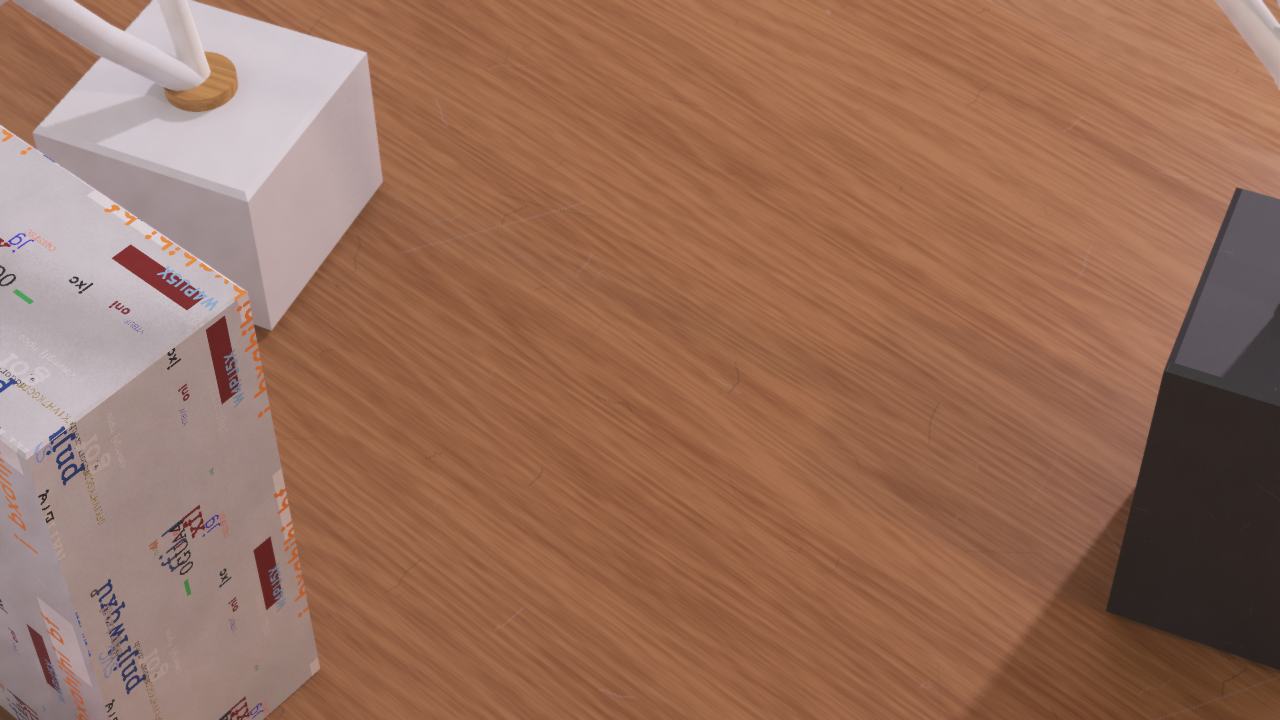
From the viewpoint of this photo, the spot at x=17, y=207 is 59 cm away.
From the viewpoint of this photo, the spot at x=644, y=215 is 82 cm away.
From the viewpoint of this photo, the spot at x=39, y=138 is 76 cm away.
